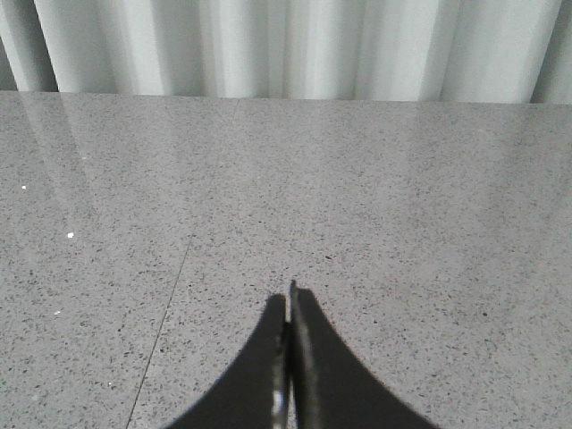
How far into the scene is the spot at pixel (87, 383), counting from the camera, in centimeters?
28
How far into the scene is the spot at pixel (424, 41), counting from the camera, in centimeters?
62
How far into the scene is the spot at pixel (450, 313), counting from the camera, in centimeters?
33
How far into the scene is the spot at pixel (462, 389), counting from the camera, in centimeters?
28
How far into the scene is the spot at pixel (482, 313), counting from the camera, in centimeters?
33
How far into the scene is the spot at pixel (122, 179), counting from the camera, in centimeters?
48
